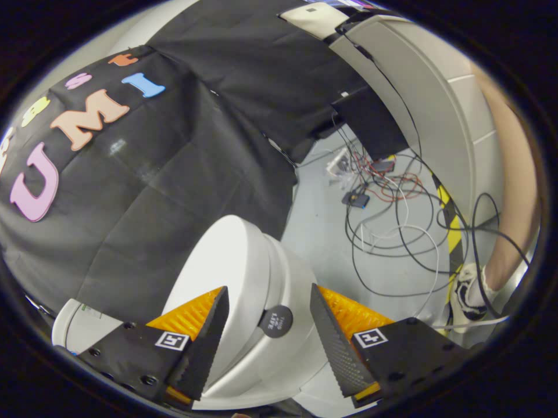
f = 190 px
Prompt: Estimate how far from the lens the spot at pixel 372,176 is. [meters] Roughly is fine.
Response: about 0.64 meters

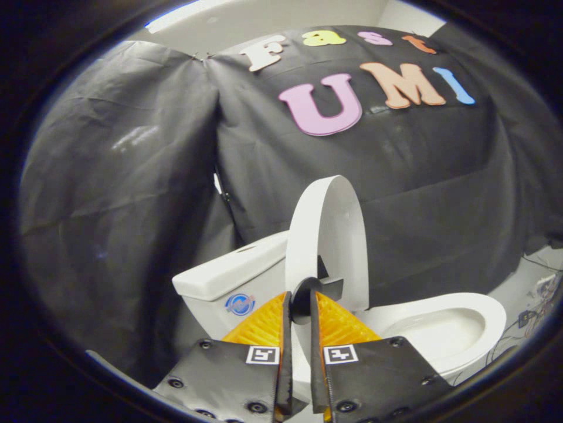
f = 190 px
Prompt: Estimate how far from the lens the spot at pixel 380,274 is. [meters] Roughly is fine.
Response: about 0.61 meters

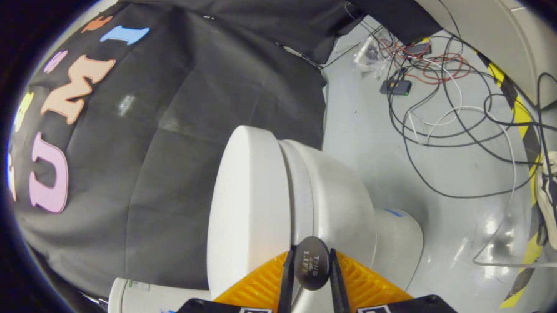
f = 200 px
Prompt: Estimate how far from the lens the spot at pixel 432,59 is. [meters] Roughly is fine.
Response: about 0.38 meters

